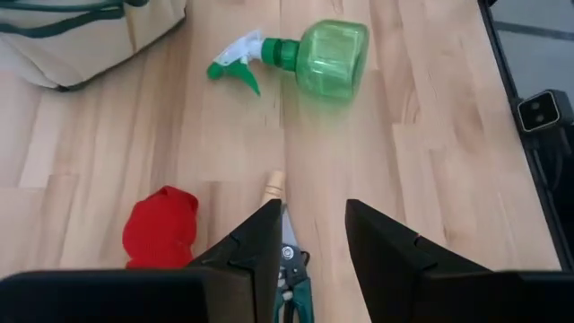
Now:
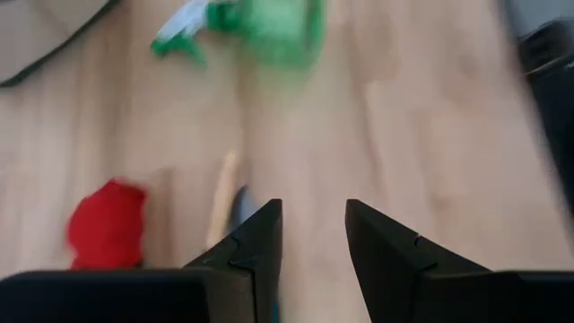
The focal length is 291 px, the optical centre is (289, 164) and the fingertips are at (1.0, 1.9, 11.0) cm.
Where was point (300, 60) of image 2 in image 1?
[340, 98]
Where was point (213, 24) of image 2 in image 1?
[269, 58]
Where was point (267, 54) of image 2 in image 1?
[311, 90]
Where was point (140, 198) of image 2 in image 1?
[193, 206]
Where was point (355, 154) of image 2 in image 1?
[382, 184]
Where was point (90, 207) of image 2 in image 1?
[142, 212]
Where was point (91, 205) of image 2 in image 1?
[143, 210]
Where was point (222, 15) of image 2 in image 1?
[277, 51]
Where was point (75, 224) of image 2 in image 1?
[128, 227]
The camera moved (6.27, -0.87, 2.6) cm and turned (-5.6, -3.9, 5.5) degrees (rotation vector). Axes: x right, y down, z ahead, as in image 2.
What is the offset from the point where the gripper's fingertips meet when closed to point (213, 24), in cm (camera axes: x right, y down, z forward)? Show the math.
Same point in image 1: (269, 58)
Lens distortion: small
With the camera's turn undone = (269, 58) rotated by (5.6, 3.9, -5.5) degrees = (277, 27)
Parallax in x = 277 - 213 = 64 px
Pixels from centre = 277 - 289 = -12 px
Depth = (focal length · move right - pixels from centre · move ahead) / parallax = (291 · 6.27 - (-12) · 2.6) / 64 = (1824.57 - (-31.2)) / 64 = 1855.77 / 64 = 29.0 cm
Right of the camera = (x - centre x) · depth / focal length = (213 - 289) · 29.0 / 291 = -7.6 cm
Down from the camera = (y - centre y) · depth / focal length = (24 - 164) · 29.0 / 291 = -14.0 cm
Offset = (right, down, depth) - fingertips = (-7.6, -14.0, 29.0) - (1.0, 1.9, 11.0) = (-8.6, -15.9, 18.0) cm
Between the fingers? no
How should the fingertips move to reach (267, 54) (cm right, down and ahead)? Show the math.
Same point in image 1: (311, 90)
Lens distortion: small
With the camera's turn undone = (311, 90) rotated by (5.6, 3.9, -5.5) degrees = (323, 55)
Parallax in x = 323 - 267 = 56 px
Pixels from centre = 323 - 289 = 34 px
Depth = (focal length · move right - pixels from centre · move ahead) / parallax = (291 · 6.27 - 34 · 2.6) / 56 = (1824.57 - 88.4) / 56 = 1736.17 / 56 = 31.0 cm
Right of the camera = (x - centre x) · depth / focal length = (267 - 289) · 31.0 / 291 = -2.3 cm
Down from the camera = (y - centre y) · depth / focal length = (54 - 164) · 31.0 / 291 = -11.7 cm
Offset = (right, down, depth) - fingertips = (-2.3, -11.7, 31.0) - (1.0, 1.9, 11.0) = (-3.3, -13.6, 20.0) cm
Between the fingers? no
